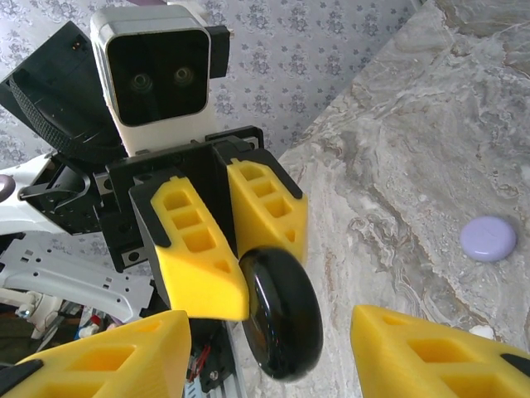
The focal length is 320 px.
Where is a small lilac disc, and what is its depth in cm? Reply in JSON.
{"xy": [489, 238], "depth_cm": 32.6}
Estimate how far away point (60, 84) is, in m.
0.195
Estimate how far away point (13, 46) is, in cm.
55.4
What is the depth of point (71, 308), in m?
1.284
